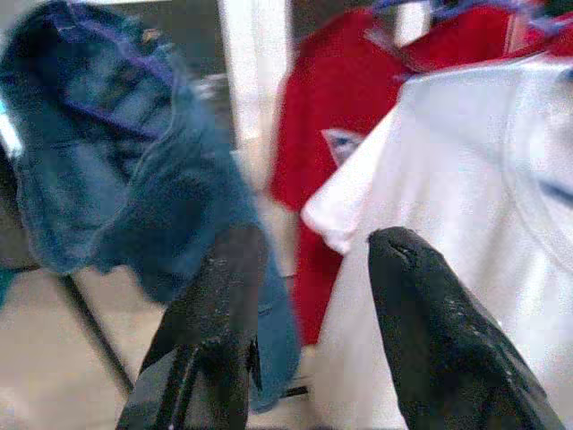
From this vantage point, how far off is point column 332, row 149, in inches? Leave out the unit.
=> 19.9
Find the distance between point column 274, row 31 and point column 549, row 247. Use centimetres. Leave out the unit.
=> 70.3
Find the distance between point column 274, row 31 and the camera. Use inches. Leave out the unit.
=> 30.5
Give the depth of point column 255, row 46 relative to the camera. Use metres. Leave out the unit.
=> 0.786
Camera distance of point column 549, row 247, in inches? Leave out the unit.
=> 10.1
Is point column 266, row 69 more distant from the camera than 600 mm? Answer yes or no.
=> yes
